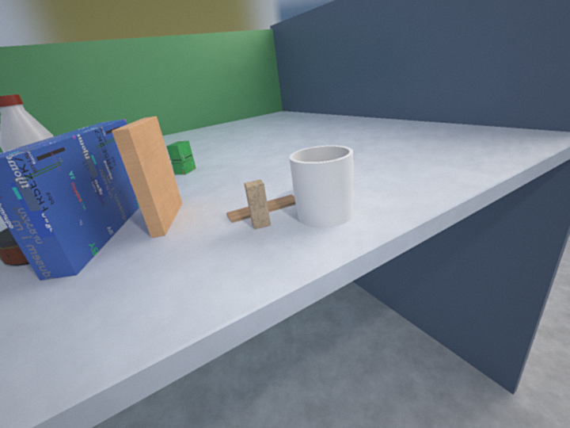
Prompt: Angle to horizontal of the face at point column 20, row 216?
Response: roughly 90°

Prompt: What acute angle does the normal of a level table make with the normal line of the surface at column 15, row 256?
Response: roughly 90°

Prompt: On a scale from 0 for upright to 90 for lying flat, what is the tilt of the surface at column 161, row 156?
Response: roughly 0°

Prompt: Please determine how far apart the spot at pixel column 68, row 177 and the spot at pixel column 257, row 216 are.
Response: roughly 22.3 centimetres

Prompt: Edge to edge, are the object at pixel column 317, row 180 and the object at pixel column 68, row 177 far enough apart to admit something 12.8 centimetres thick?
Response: yes

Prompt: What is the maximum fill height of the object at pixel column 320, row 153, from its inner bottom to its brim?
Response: roughly 7.9 centimetres

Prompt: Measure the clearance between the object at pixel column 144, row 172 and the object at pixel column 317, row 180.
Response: roughly 17.6 centimetres

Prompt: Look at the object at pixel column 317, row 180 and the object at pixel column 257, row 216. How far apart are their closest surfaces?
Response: roughly 3.5 centimetres

